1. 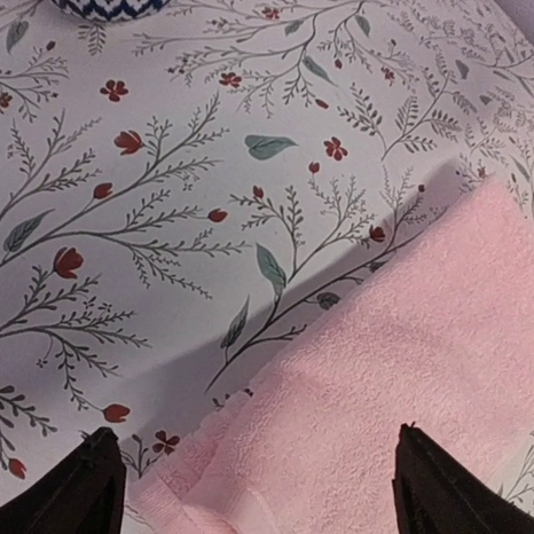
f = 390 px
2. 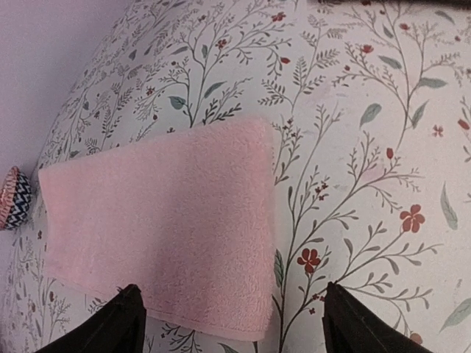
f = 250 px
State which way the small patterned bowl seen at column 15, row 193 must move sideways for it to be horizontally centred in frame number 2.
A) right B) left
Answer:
A)
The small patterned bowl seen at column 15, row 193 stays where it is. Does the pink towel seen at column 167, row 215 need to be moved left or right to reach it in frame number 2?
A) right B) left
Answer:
B)
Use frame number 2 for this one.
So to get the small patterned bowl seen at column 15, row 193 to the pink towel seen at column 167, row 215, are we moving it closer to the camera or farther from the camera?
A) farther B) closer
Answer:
B)
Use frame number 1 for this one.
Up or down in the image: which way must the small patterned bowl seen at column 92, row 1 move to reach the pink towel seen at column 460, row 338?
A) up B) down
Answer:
B)
